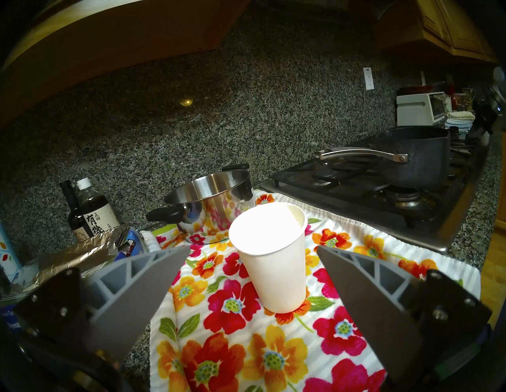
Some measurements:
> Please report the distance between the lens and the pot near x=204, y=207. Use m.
0.337 meters
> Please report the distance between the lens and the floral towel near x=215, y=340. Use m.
0.195 meters
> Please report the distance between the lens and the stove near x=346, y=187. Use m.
0.437 meters
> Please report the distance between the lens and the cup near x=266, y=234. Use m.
0.229 meters
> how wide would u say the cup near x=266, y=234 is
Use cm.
6.5 centimeters
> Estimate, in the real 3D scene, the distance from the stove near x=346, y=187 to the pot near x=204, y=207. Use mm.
324 millimeters
